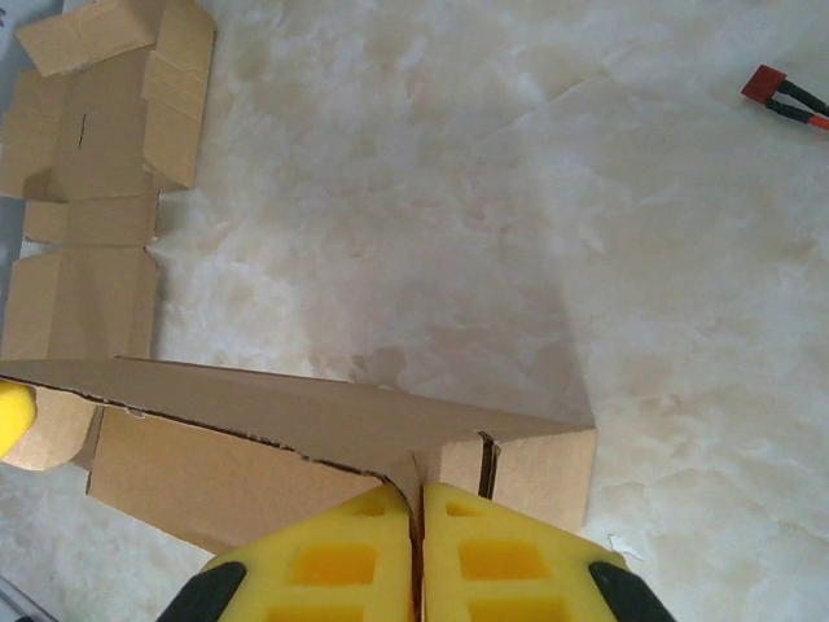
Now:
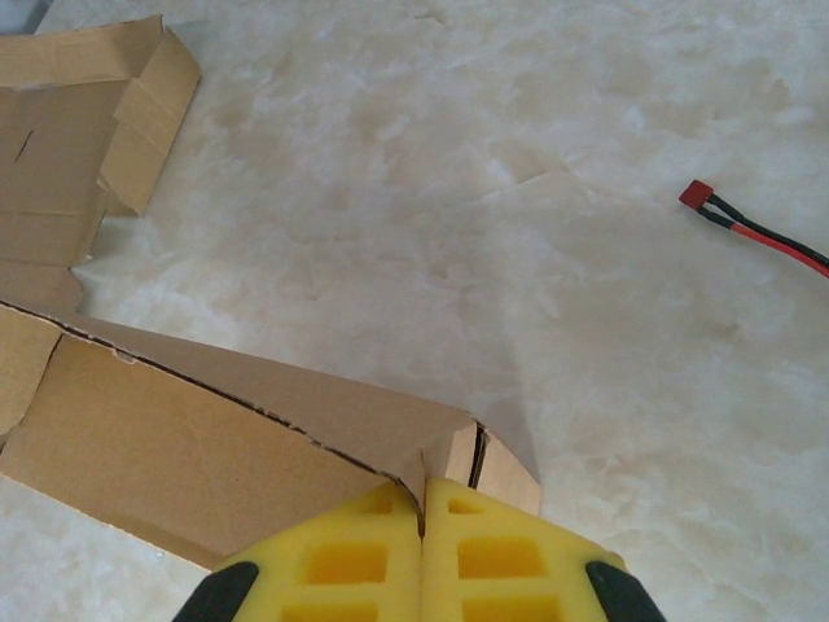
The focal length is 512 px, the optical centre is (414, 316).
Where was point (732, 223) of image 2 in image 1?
[810, 115]
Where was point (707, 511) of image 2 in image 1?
[771, 449]
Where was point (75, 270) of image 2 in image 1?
[149, 248]
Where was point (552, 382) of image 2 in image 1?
[600, 323]
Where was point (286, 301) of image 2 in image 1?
[333, 260]
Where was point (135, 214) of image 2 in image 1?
[185, 188]
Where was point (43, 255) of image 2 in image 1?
[120, 238]
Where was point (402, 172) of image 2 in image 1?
[426, 105]
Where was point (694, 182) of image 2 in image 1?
[761, 67]
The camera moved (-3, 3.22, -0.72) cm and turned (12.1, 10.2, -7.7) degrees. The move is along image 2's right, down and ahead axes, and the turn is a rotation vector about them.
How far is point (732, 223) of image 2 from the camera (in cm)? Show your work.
In image 1: (810, 115)
Lens distortion: small
Corrected for the turn = (810, 115) rotated by (-12.1, -10.2, 7.7) degrees = (680, 286)
Parallax in y = 286 - 223 = 63 px
Pixels from centre = 286 - 316 = -30 px
Depth = (focal length * move down - pixels from centre * move ahead) / parallax = (512 * 3.22 - (-30) * (-0.72)) / 63 = (1648.64 - 21.6) / 63 = 1627.04 / 63 = 25.8 cm
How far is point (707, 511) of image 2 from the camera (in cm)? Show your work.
In image 1: (771, 449)
Lens distortion: small
Corrected for the turn = (771, 449) rotated by (-12.1, -10.2, 7.7) degrees = (646, 594)
Parallax in y = 594 - 511 = 83 px
Pixels from centre = 594 - 316 = 278 px
Depth = (focal length * move down - pixels from centre * move ahead) / parallax = (512 * 3.22 - 278 * (-0.72)) / 83 = (1648.64 - (-200.16)) / 83 = 1848.8 / 83 = 22.3 cm
